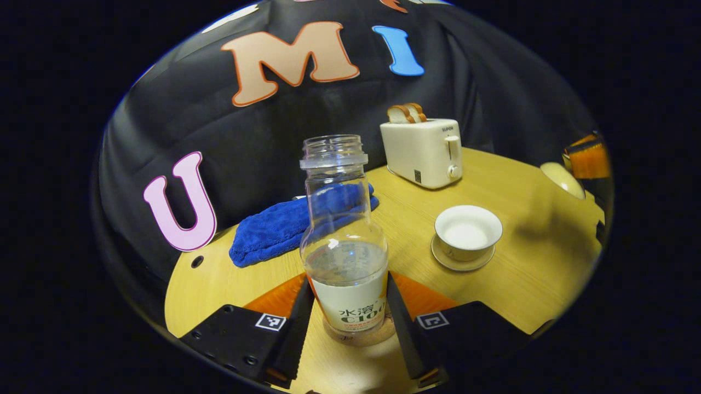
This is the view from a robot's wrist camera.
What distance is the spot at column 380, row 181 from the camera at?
About 442 millimetres

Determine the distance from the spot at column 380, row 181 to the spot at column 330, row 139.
About 365 millimetres

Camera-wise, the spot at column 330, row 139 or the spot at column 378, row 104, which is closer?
The spot at column 330, row 139

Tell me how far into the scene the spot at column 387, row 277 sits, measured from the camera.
About 115 millimetres

